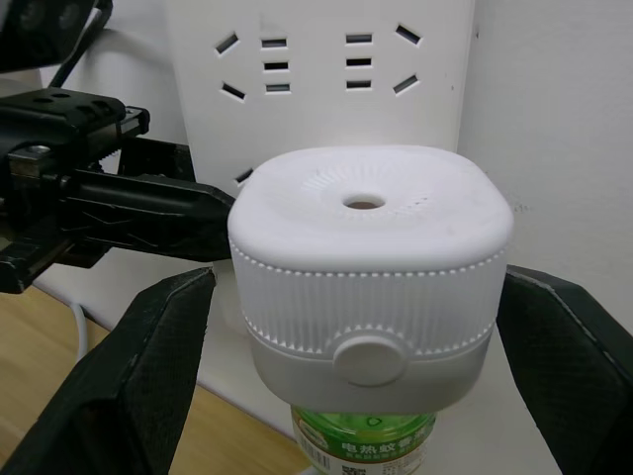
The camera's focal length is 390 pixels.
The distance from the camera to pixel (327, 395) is 80mm.
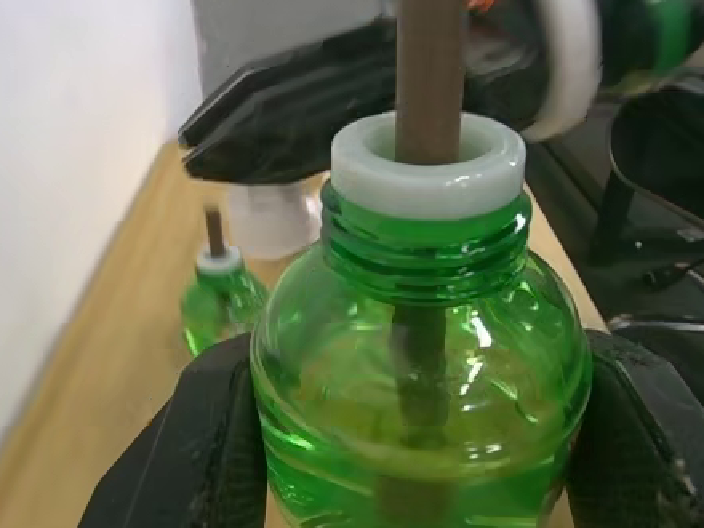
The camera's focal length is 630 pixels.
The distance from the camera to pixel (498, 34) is 159mm.
